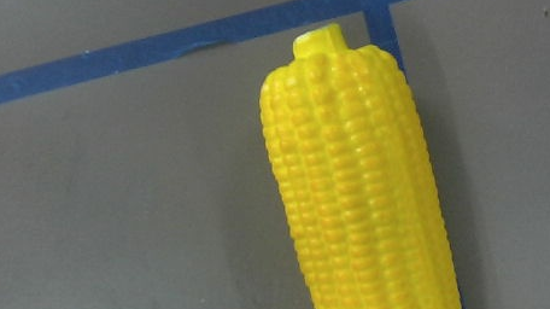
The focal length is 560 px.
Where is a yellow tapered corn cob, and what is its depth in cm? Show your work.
Location: (341, 127)
Opposite edges: (310, 292), (450, 253)
Apparent span = sqrt((450 - 310)**2 + (292 - 253)**2) = 145 px
Physical span ~ 4.7 cm
Distance from the camera = focal length * physical span / apparent span = 560 * 4.7 / 145 = 18.2 cm
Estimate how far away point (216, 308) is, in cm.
21.2
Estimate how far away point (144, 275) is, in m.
0.210
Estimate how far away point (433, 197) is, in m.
0.181
